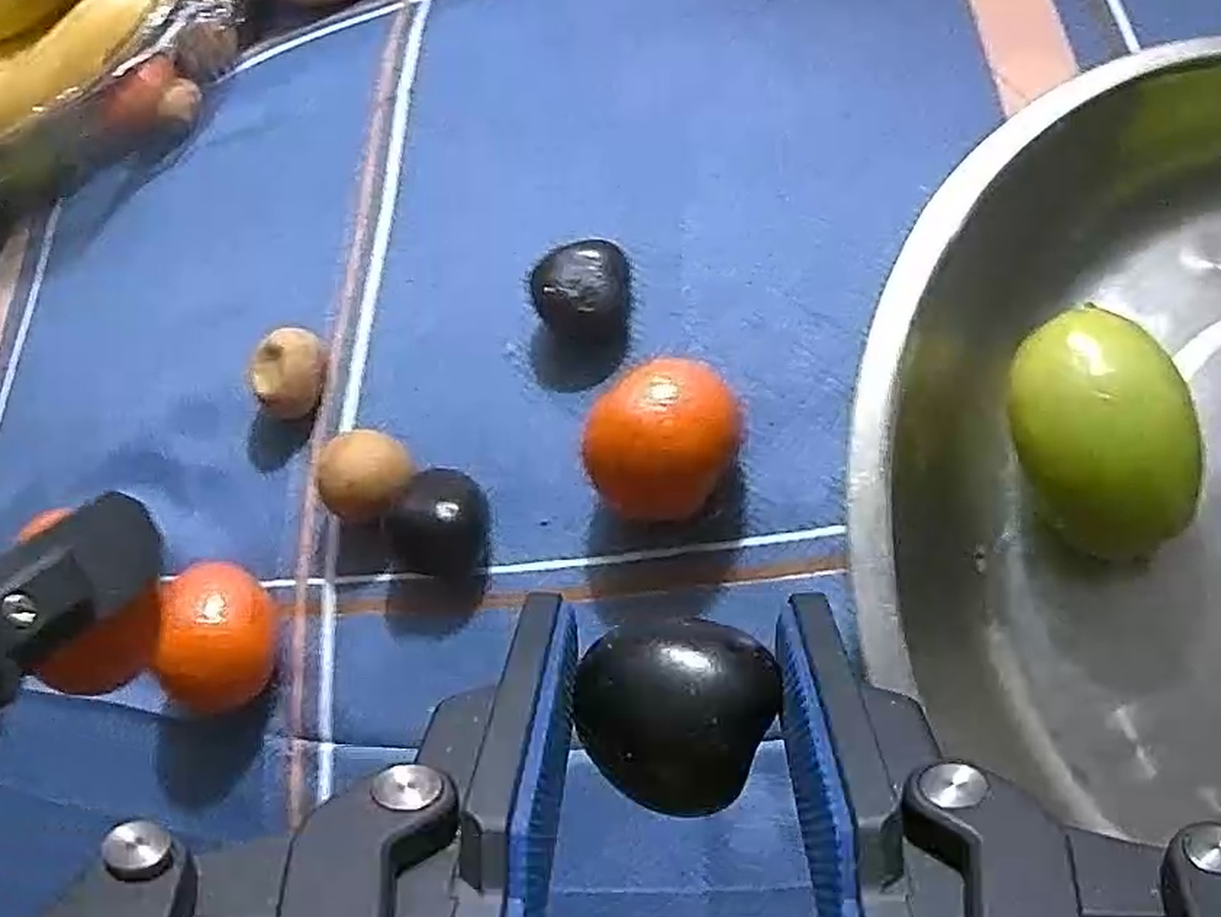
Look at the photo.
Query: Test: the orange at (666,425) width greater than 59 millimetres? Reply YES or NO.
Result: NO
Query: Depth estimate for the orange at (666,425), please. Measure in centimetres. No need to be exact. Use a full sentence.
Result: The distance between the lens and the orange at (666,425) is 18 centimetres.
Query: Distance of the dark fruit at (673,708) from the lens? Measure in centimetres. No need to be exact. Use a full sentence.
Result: The depth of the dark fruit at (673,708) is 11 centimetres.
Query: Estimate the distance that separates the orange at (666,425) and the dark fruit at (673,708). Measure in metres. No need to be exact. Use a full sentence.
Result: Measured point to point, the orange at (666,425) and the dark fruit at (673,708) are 0.08 metres apart.
